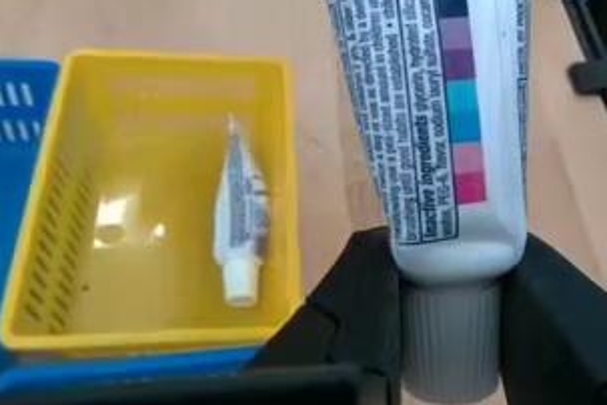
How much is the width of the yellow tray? Approx. 11 cm
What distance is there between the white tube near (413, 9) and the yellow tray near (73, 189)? Approx. 29 cm
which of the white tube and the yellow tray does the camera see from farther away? The yellow tray
